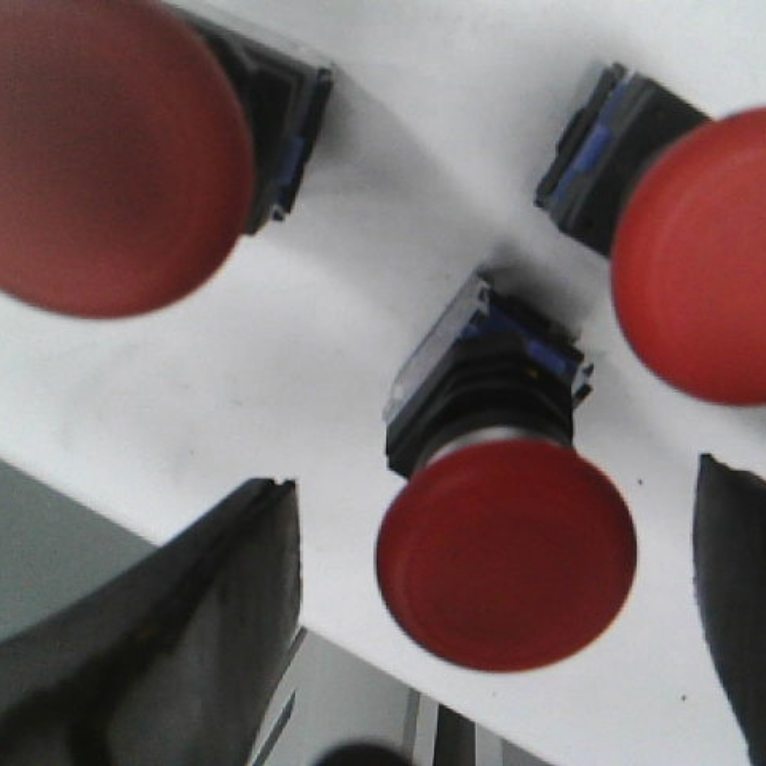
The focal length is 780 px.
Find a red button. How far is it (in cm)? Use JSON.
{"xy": [762, 254], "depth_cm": 9.6}
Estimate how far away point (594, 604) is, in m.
0.113
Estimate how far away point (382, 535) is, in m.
0.111
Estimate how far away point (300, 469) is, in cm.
18.9
